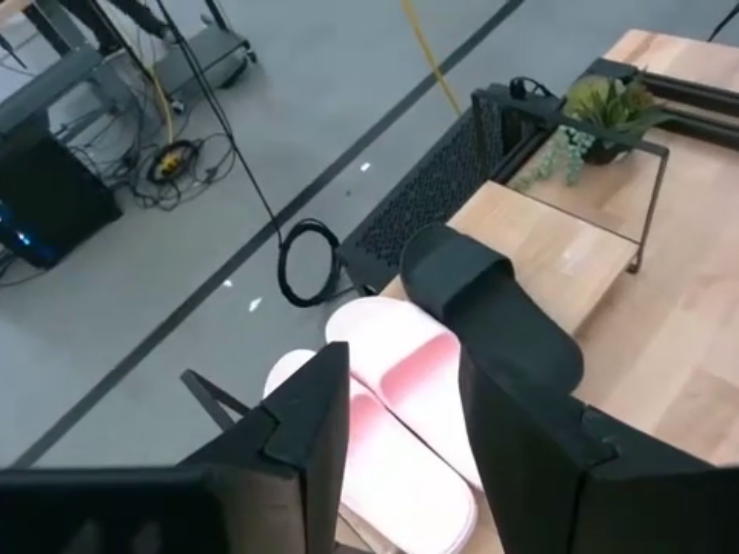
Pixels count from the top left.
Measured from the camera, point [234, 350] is 171.3 cm away.
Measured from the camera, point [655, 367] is 49.8 cm away.
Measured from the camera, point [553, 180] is 65.8 cm away.
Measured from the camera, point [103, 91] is 239.0 cm away.
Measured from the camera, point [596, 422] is 7.0 cm away.
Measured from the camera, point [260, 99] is 253.6 cm away.
